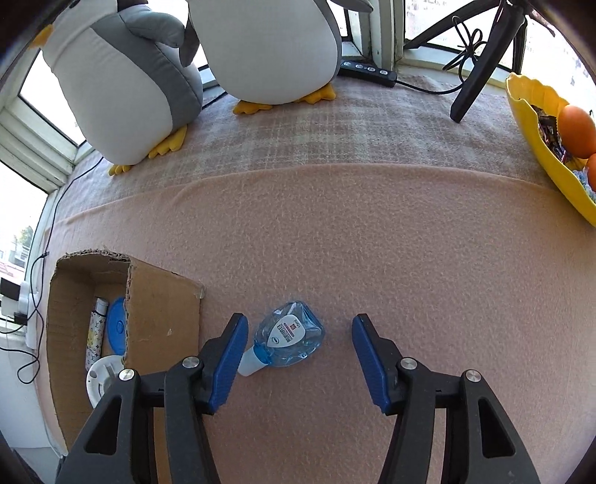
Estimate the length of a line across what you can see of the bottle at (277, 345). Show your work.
Physical span ≈ 2.8 cm
Endpoints: (260, 323), (293, 364)
Span in the image = √((293 - 260)² + (364 - 323)²) = 53 px
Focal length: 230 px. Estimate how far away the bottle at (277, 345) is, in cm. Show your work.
Distance = focal length · physical span / span in the image = 230 · 2.8 / 53 = 12.2 cm
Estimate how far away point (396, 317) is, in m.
0.119
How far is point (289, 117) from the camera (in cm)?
18.4
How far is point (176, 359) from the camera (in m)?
0.106
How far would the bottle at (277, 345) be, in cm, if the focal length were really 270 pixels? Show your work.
Distance = focal length · physical span / span in the image = 270 · 2.8 / 53 = 14.3 cm
